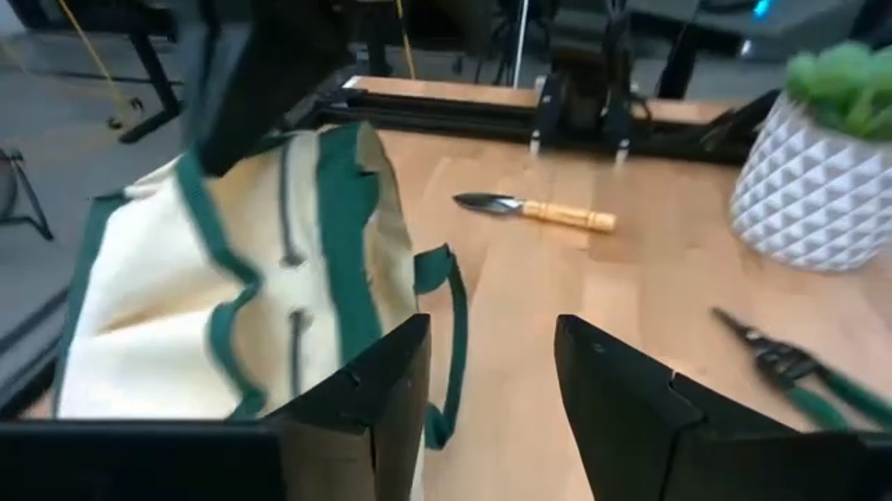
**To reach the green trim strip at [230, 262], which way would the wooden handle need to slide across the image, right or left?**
left

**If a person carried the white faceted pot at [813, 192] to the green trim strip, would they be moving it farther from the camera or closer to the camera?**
closer

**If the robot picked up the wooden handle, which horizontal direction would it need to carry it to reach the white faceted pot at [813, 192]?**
right

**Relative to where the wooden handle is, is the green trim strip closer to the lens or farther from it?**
closer

